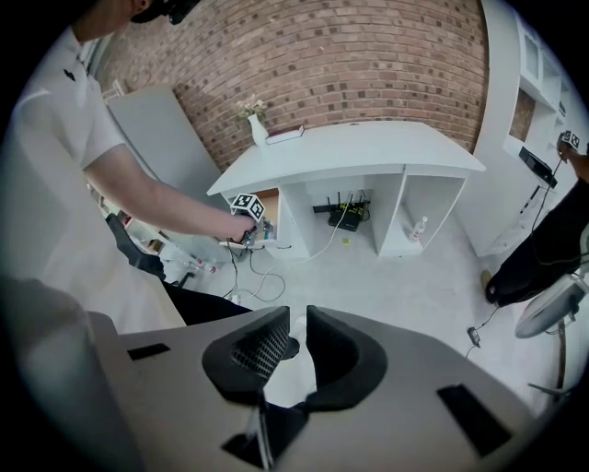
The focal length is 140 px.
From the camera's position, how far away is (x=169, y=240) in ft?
3.62

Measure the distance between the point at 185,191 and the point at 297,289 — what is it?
1.07 m

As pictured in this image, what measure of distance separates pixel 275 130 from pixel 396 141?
2.586 ft

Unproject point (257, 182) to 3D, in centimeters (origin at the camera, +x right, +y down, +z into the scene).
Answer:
(-14.5, -21.4, 53.9)

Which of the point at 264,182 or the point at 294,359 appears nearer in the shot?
the point at 264,182

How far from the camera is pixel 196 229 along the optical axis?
0.29 metres

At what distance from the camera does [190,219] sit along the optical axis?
0.900ft

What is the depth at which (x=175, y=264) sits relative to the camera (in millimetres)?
1546

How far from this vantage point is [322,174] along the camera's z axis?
19.08 inches

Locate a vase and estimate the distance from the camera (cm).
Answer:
[258,128], 77.7 cm

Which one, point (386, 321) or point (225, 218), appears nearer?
point (225, 218)

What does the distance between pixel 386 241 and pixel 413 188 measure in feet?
1.54

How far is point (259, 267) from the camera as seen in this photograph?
1.22 meters

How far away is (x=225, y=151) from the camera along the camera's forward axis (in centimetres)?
103.0

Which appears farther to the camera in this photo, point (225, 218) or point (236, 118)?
point (236, 118)

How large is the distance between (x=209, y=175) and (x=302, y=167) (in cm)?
91.8

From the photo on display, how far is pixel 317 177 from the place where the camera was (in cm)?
50.1

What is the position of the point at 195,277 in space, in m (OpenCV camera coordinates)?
(-1.120, 0.499, 1.380)
